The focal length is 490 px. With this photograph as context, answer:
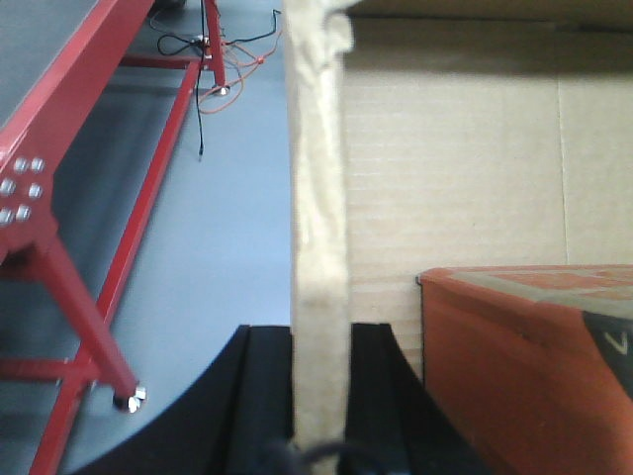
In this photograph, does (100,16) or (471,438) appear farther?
(100,16)

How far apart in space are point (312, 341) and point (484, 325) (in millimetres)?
146

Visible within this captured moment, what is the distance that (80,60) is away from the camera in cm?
86.4

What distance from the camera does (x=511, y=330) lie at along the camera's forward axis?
197mm

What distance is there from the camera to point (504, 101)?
0.274 m

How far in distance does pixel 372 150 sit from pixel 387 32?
66 mm

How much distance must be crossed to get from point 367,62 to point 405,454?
228 mm

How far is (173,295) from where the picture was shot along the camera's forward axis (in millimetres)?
1077

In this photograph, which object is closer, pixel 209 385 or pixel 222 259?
pixel 209 385

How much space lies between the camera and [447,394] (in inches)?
9.88

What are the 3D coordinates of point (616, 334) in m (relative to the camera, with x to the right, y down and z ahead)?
(0.091, 0.035, 0.143)

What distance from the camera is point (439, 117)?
0.269 metres

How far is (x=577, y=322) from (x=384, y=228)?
117mm

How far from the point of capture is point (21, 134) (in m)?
0.686

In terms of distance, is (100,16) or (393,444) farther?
(100,16)

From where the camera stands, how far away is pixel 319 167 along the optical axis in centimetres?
9.0

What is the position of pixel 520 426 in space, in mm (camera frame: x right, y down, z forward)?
(89, 87, 203)

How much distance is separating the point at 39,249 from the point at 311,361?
830mm

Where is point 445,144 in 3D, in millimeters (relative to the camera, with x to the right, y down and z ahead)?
(77, -39, 269)

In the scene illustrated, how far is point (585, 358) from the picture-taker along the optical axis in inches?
6.24

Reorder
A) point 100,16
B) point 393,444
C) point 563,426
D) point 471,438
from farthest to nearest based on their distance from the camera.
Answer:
point 100,16 → point 471,438 → point 563,426 → point 393,444

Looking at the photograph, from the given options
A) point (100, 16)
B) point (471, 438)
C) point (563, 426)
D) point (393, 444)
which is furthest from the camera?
point (100, 16)

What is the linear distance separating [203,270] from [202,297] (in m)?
0.060
